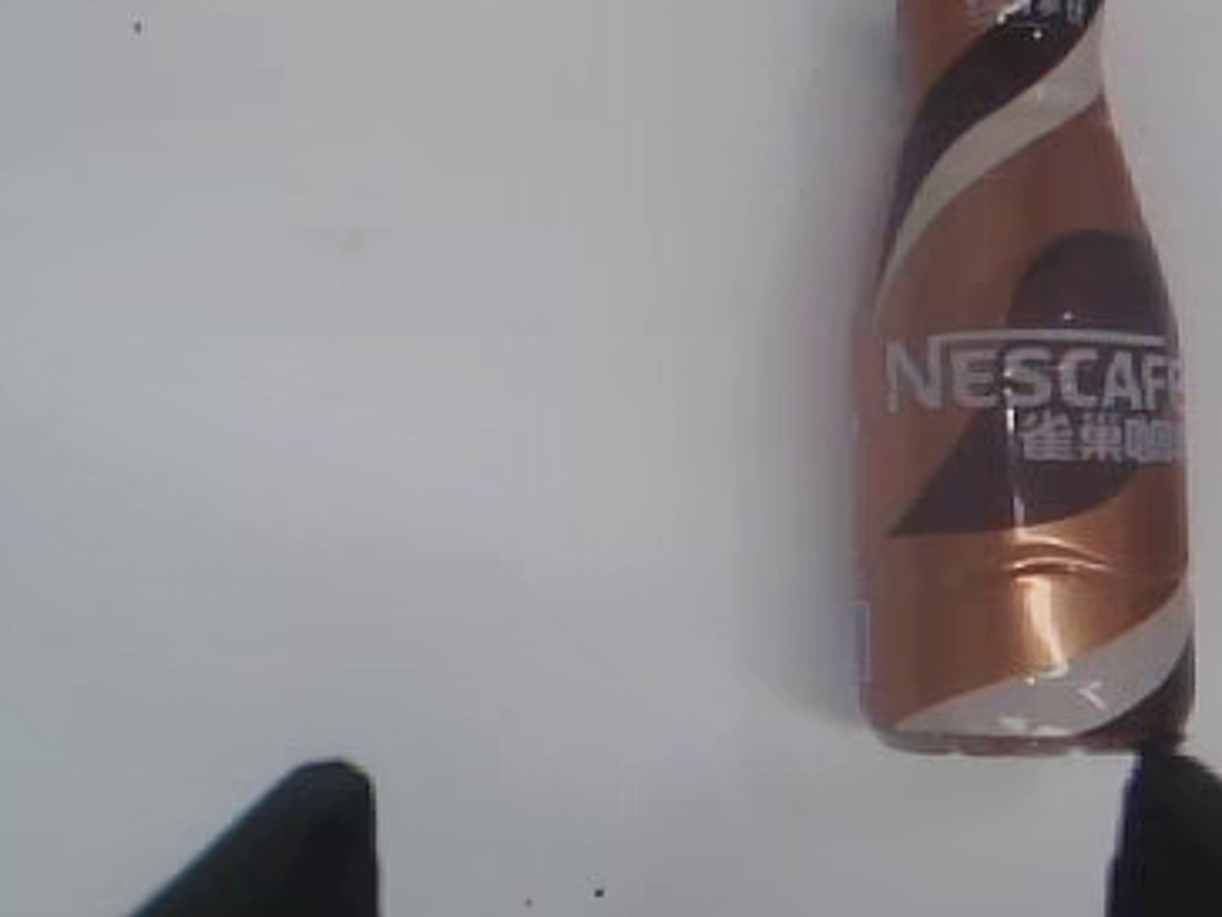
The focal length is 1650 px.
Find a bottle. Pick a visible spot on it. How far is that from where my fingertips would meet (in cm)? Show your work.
Where the fingertips would meet: at (745, 878), depth ≈ 12.0 cm
Bottle: at (1025, 616), depth ≈ 26.4 cm
Ahead = object depth - fingertip depth = 26.4 - 12.0 = 14.4 cm
Right of the fingertips ≈ 4.7 cm
Down from the fingertips ≈ -0.4 cm
Total distance = sqrt(ahead^2 + right^2 + down^2) = sqrt(14.4^2 + 4.7^2 + (-0.4)^2) = 15.2 cm
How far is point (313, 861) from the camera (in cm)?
10.1
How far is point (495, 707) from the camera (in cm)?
30.4
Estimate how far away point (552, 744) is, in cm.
30.5
